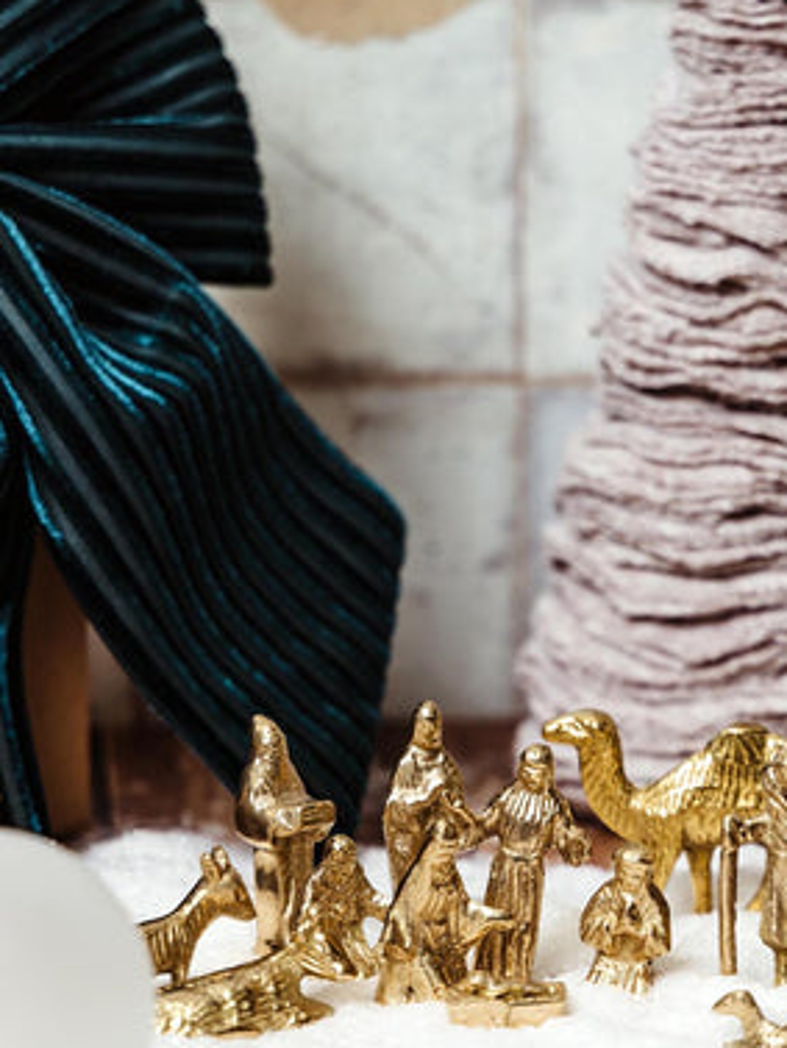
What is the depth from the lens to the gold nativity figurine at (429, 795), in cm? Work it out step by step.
Edge pixels: (432, 701), (393, 891)
True size across the line of sight ≈ 6.0 cm
Apparent size = √((432 - 393)² + (891 - 701)²) = 194 px
Focal length ≈ 2050 px
Depth = focal length · true size / apparent size = 2050 · 6.0 / 194 = 63.4 cm
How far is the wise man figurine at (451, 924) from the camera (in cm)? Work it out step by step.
Edge pixels: (459, 846), (375, 998)
True size across the line of sight ≈ 5.2 cm
Apparent size = √((459 - 375)² + (998 - 846)²) = 174 px
Depth = focal length · true size / apparent size = 2050 · 5.2 / 174 = 61.3 cm
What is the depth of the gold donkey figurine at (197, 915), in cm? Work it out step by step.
Edge pixels: (151, 963), (242, 877)
True size across the line of sight ≈ 3.9 cm
Apparent size = √((242 - 151)² + (963 - 877)²) = 125 px
Depth = focal length · true size / apparent size = 2050 · 3.9 / 125 = 64.0 cm
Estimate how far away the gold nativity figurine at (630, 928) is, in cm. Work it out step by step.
Edge pixels: (625, 845), (625, 992)
True size across the line of sight ≈ 4.5 cm
Apparent size = 992 - 845 = 147 px
Depth = focal length · true size / apparent size = 2050 · 4.5 / 147 = 62.8 cm
